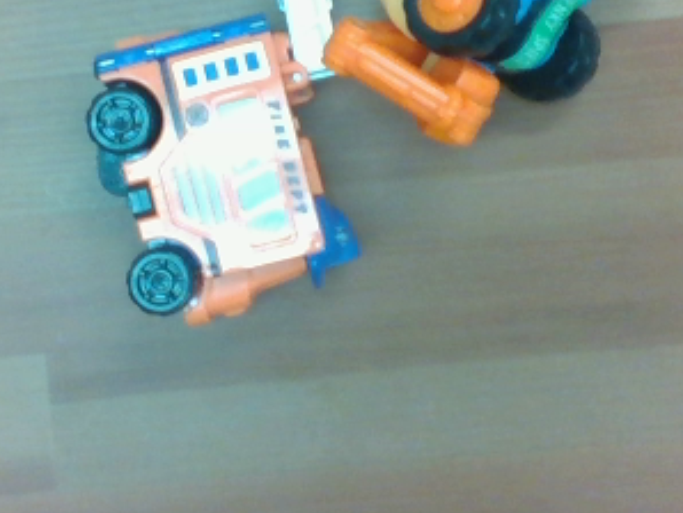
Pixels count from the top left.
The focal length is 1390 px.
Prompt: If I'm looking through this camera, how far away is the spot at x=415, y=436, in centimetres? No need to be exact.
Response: Approximately 47 centimetres.

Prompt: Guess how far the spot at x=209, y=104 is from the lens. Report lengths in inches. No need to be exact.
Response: Approximately 17 inches.

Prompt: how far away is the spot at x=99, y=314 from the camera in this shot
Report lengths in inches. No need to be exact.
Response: Approximately 18 inches.

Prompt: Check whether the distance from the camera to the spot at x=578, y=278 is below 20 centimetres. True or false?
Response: False.

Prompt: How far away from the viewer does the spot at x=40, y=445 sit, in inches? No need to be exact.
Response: Approximately 18 inches.

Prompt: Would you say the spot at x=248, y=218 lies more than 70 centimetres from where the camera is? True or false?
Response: False.

